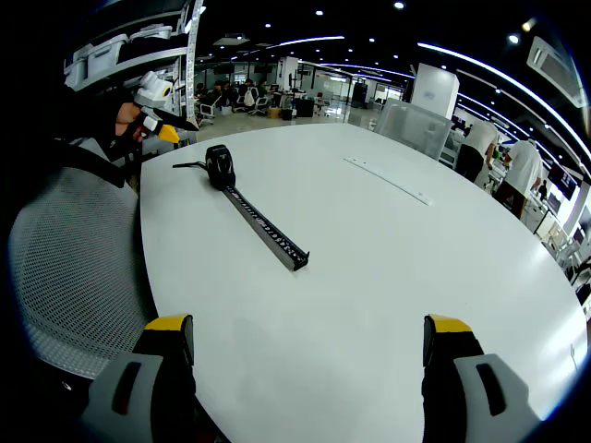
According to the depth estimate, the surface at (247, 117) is 405.4 cm from the camera.
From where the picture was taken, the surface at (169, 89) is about 27.3 cm away.
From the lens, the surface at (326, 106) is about 494.5 cm away.
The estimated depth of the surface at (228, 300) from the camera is 21.6 cm.
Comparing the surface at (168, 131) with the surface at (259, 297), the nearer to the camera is the surface at (259, 297).
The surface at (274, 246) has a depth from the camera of 28.0 cm.
